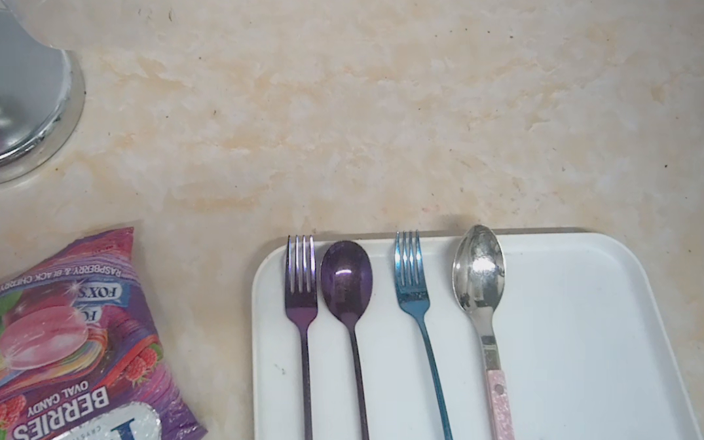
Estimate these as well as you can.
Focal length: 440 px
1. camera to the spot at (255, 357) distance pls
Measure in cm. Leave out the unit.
29
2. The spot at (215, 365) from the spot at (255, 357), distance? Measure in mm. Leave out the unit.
28
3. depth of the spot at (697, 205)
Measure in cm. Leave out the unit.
43
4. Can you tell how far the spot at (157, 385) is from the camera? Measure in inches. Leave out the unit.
10
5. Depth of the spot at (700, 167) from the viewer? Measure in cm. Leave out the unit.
45
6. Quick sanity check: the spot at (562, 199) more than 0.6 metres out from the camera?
no
